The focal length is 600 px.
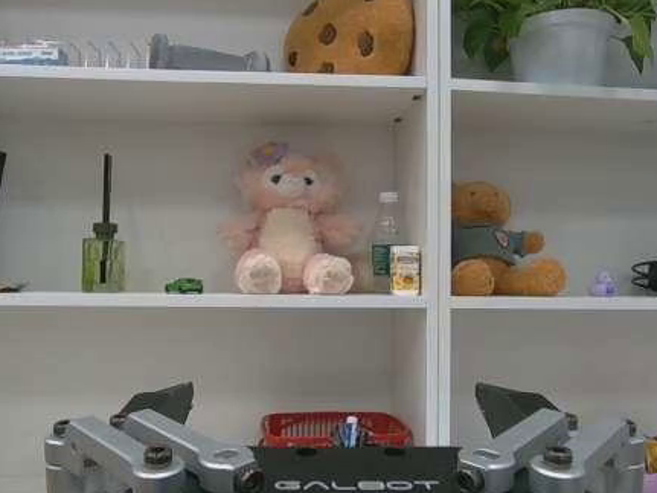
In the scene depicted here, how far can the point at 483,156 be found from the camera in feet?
3.965

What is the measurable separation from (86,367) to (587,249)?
3.319 feet

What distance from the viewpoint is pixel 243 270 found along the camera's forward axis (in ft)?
3.028

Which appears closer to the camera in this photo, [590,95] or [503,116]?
[590,95]

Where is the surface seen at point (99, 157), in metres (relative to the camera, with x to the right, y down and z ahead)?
(-0.434, -0.168, 1.122)

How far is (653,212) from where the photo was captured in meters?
1.247

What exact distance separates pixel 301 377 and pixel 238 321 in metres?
0.162

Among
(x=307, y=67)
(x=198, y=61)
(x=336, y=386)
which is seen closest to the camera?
(x=198, y=61)

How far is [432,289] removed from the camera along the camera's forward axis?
3.088 ft

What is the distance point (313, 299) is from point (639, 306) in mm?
531

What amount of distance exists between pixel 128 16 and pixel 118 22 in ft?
0.077

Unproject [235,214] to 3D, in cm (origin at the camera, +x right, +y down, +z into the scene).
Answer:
(-17.8, -6.1, 114.4)

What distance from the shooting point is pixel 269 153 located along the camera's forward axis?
107.4 centimetres

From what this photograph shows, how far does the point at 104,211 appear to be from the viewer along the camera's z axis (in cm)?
102.1

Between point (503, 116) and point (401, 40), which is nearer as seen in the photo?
point (401, 40)

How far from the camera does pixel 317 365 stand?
1.151 meters

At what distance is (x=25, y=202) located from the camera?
1103 millimetres

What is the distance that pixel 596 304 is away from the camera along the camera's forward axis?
0.971 metres

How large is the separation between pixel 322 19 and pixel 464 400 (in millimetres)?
771

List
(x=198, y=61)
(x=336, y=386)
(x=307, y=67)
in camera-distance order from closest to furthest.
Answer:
(x=198, y=61)
(x=307, y=67)
(x=336, y=386)

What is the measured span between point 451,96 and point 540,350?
0.546m

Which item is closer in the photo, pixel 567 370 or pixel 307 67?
pixel 307 67

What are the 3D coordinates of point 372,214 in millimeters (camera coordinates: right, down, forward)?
(86, -62, 1176)
